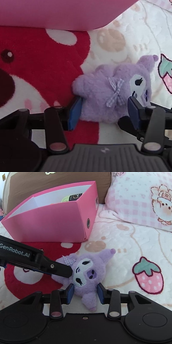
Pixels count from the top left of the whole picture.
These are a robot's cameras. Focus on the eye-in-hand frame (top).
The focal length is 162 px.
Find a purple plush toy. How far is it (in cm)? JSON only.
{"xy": [113, 93], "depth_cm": 15.3}
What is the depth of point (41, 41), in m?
0.161
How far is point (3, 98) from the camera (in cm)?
11.9
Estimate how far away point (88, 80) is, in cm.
15.1
